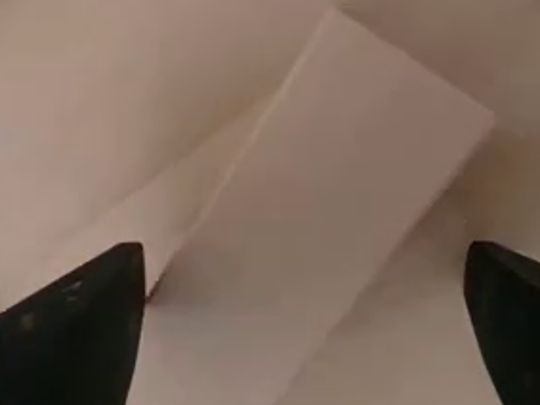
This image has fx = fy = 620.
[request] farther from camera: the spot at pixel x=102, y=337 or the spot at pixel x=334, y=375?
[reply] That's the spot at pixel x=334, y=375.
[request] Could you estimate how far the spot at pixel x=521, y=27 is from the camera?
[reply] The camera is 3.7 inches from the spot at pixel x=521, y=27.
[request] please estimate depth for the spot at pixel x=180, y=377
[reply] 4.6 inches or so.
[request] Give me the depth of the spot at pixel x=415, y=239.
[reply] 4.3 inches from the camera.
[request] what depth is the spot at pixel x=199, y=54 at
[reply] 4.2 inches, roughly.
